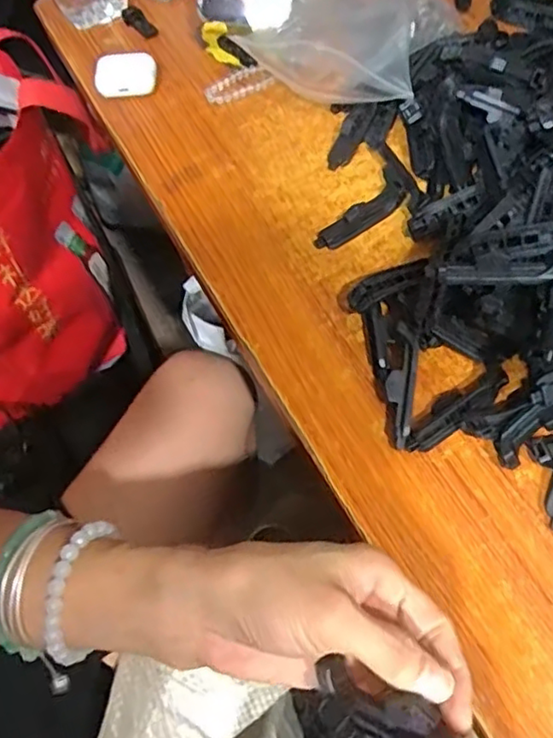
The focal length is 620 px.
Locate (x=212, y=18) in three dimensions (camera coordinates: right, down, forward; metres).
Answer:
(-0.051, -0.291, 0.514)

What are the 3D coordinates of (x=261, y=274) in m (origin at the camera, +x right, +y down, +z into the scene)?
(-0.008, -0.065, 0.427)

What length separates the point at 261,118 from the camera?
1.657 ft

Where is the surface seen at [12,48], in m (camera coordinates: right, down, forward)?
(-0.267, -0.330, 0.656)

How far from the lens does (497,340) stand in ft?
1.192

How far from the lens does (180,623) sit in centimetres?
25.8

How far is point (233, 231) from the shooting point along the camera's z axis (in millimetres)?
456

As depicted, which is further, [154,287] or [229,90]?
[154,287]

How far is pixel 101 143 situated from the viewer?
0.668 metres

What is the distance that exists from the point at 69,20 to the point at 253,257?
34.9 centimetres

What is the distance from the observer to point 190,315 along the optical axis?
804mm

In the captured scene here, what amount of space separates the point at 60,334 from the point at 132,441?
0.982 feet

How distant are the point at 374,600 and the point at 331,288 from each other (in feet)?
0.717

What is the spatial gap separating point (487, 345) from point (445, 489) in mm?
92

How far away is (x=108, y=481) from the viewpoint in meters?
0.450

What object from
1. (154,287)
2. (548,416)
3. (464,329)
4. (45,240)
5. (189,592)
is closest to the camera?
(189,592)

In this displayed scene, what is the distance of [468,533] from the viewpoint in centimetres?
32.6

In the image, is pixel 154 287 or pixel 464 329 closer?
pixel 464 329

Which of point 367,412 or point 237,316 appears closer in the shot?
point 367,412

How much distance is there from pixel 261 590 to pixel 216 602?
19 mm

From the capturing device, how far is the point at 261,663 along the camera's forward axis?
0.261 meters

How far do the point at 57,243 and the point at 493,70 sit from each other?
453 mm

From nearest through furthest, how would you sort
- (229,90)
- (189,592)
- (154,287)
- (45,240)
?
(189,592), (229,90), (45,240), (154,287)
